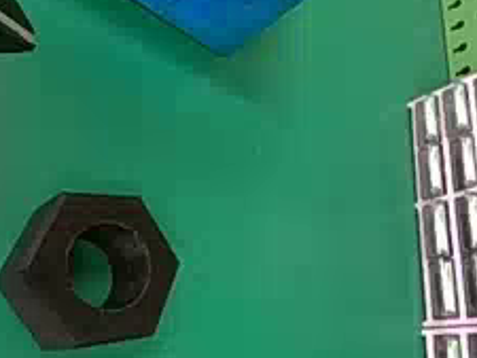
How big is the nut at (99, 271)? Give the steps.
Actual span: about 9.8 cm
Edges: (1, 271), (177, 271)
Apparent span = 177 - 1 = 176 px
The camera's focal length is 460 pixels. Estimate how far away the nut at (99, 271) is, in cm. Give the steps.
Distance = focal length * actual span / apparent span = 460 * 9.8 / 176 = 25.6 cm
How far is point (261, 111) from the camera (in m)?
0.452
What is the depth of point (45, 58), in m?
0.309
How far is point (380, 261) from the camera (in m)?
0.540
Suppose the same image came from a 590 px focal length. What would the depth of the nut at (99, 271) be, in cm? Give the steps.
Distance = focal length * actual span / apparent span = 590 * 9.8 / 176 = 32.9 cm
